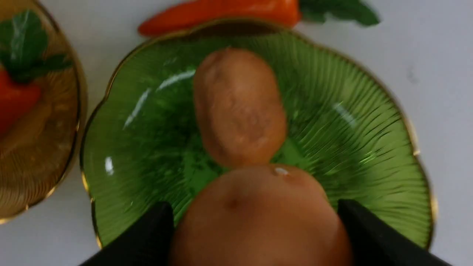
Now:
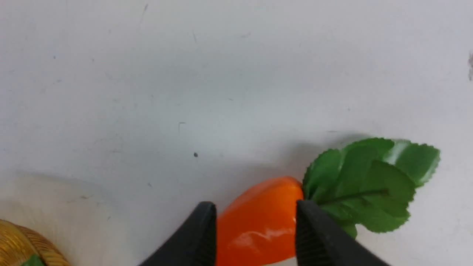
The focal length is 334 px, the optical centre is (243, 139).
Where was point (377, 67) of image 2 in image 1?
out of view
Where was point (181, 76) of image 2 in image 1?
out of view
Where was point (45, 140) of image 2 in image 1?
out of view
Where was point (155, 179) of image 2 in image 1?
out of view
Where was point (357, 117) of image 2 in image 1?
out of view
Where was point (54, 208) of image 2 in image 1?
out of view
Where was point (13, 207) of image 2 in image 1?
out of view
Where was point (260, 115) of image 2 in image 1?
out of view
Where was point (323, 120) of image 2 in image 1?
out of view
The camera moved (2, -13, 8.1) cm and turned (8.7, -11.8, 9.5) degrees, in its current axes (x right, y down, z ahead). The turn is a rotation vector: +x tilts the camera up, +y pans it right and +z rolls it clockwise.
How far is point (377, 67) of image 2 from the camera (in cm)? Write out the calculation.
In image 1: out of view, so can't triangulate
Depth by eye ≈ 16.8 cm
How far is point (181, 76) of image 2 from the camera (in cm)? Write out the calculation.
In image 1: out of view, so can't triangulate
Depth by eye ≈ 22.8 cm
